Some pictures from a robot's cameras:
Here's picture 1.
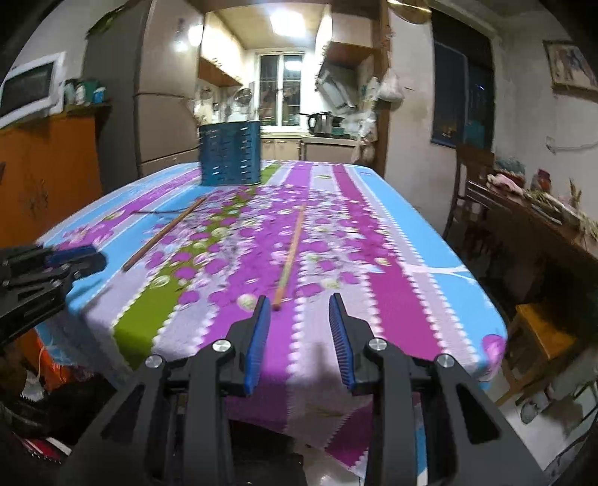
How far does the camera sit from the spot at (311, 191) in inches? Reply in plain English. In camera coordinates, the spot at (311, 191) has a depth of 17.4 inches.
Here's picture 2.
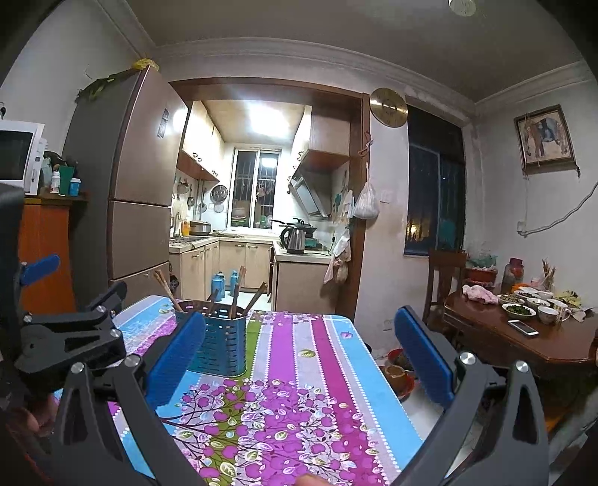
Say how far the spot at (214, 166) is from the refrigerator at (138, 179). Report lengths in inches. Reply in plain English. Measured point to point, the spot at (214, 166) and the refrigerator at (138, 179) are 88.9 inches apart.
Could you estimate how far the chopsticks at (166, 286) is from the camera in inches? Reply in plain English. The chopsticks at (166, 286) are at a depth of 14.5 inches.
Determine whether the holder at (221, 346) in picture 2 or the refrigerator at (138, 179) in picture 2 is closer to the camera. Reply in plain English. Looking at the holder at (221, 346) in picture 2 and the refrigerator at (138, 179) in picture 2, what sits nearer the lens is the holder.
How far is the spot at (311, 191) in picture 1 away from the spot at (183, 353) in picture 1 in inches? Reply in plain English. Taking depth into account, the spot at (311, 191) in picture 1 and the spot at (183, 353) in picture 1 are 14.9 inches apart.
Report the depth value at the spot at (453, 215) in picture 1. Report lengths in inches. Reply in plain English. Looking through the camera, the spot at (453, 215) in picture 1 is about 63.0 inches away.
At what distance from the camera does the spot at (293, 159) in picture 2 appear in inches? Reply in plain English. The camera is separated from the spot at (293, 159) in picture 2 by 105.4 inches.
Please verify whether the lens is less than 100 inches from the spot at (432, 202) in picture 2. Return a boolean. True
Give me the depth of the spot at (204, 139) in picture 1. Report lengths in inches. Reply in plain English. Seen from the camera, the spot at (204, 139) in picture 1 lies at a depth of 16.8 inches.
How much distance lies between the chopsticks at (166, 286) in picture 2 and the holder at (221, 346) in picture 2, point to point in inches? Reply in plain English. In the real scene, the chopsticks at (166, 286) in picture 2 and the holder at (221, 346) in picture 2 are separated by 6.0 inches, point to point.
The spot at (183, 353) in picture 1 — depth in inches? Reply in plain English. The range from the camera to the spot at (183, 353) in picture 1 is 4.9 inches.
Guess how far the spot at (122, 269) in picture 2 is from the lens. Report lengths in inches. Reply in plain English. The estimated depth of the spot at (122, 269) in picture 2 from the camera is 32.5 inches.
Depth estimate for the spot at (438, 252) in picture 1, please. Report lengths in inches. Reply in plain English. The distance from the camera to the spot at (438, 252) in picture 1 is 9.8 inches.
